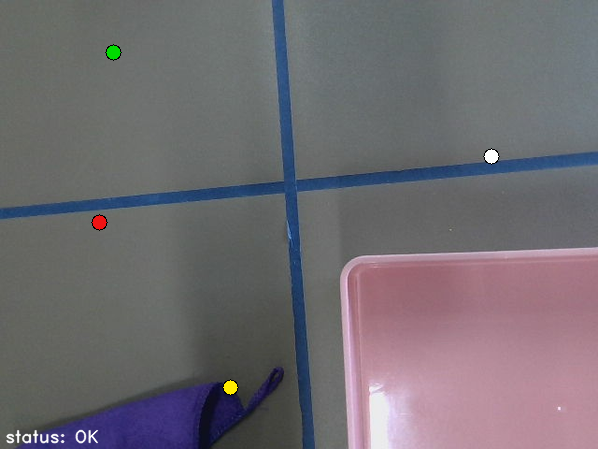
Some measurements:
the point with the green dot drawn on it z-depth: 389mm.
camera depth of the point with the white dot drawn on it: 347mm.
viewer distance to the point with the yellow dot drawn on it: 362mm.
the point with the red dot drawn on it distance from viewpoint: 384mm.
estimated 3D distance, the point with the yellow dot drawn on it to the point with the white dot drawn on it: 286mm.
